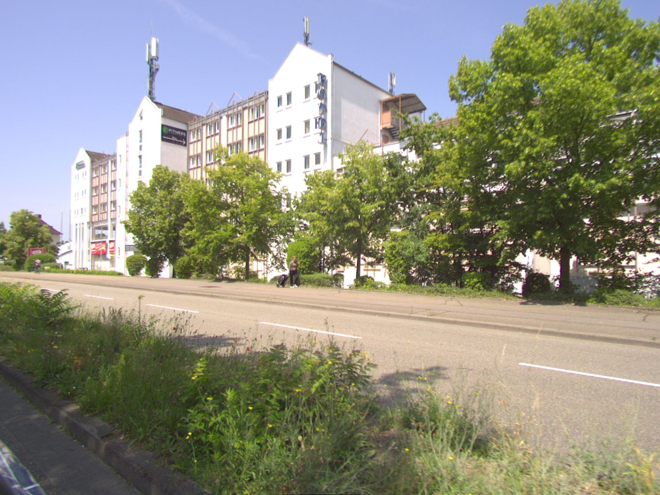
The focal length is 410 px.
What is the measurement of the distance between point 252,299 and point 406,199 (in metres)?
9.80

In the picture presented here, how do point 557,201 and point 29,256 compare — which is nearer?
point 557,201

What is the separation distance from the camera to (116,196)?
5884 cm

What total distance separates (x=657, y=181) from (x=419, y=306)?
8.04 m

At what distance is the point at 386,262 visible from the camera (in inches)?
792

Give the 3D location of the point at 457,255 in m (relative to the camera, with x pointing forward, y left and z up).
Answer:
(16.08, -4.96, -0.31)

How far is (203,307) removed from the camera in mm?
13505

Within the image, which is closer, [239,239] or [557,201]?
[557,201]

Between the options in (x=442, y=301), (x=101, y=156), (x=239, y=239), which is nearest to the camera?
(x=442, y=301)

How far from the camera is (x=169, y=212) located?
1204 inches

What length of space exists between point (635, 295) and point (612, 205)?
8.96 ft

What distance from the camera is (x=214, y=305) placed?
14.3 m

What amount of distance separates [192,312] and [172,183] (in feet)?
72.6

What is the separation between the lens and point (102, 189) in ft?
206

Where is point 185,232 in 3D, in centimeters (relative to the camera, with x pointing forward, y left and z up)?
(2886, 1024, 106)

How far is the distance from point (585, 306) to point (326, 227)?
36.0 feet

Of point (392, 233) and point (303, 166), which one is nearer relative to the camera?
point (392, 233)

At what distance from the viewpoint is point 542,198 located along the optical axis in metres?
13.2

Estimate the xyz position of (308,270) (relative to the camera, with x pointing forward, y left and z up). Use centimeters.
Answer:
(2208, 118, -119)

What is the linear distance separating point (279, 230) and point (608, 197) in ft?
56.5

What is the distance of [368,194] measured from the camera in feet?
70.8

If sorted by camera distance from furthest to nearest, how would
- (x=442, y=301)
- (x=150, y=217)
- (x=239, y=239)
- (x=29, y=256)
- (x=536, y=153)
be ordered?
(x=29, y=256)
(x=150, y=217)
(x=239, y=239)
(x=442, y=301)
(x=536, y=153)

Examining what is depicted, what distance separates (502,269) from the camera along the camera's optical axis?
17.2 m
